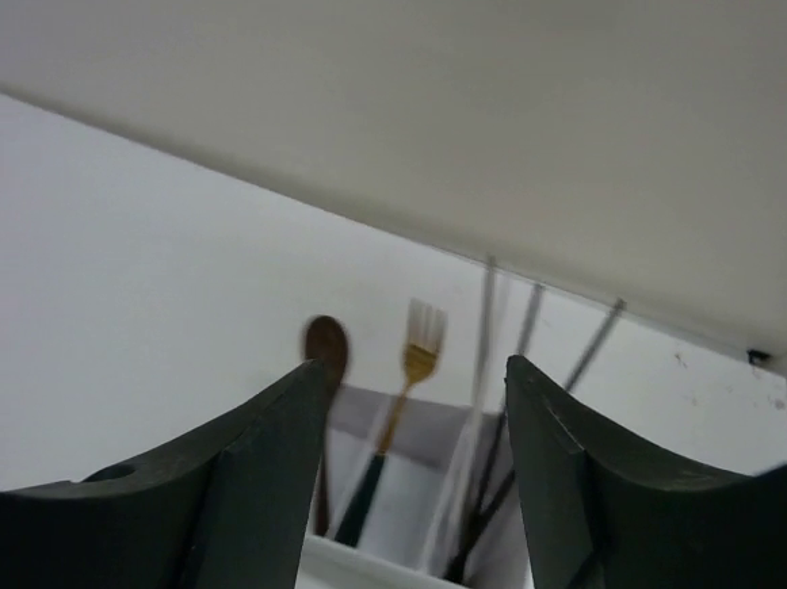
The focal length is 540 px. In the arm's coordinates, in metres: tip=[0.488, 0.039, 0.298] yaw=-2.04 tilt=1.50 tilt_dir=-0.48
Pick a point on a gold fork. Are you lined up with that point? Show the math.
Gold fork: pixel (427, 322)
Going straight down, the gripper lands at: (355, 553)
Gap right in the picture ≈ 0.047 m
Gap up in the picture ≈ 0.188 m
Picture right, in the arm's axes = (cos(yaw), sin(yaw)) = (cos(-2.04), sin(-2.04)) = (-0.452, -0.892)
Picture up, in the arm's axes = (-sin(yaw), cos(yaw)) = (0.892, -0.452)
Move = gap right × picture right + gap up × picture up = 0.047 × (-0.452, -0.892) + 0.188 × (0.892, -0.452) = (0.146, -0.127) m
Target = tip + move = (0.488, 0.039) + (0.146, -0.127) = (0.634, -0.088) m
Length of the move = √(0.146² + (-0.127)²) = 0.194 m
Lined up (within 0.02 m)? 0.194 ≥ 0.02, so no
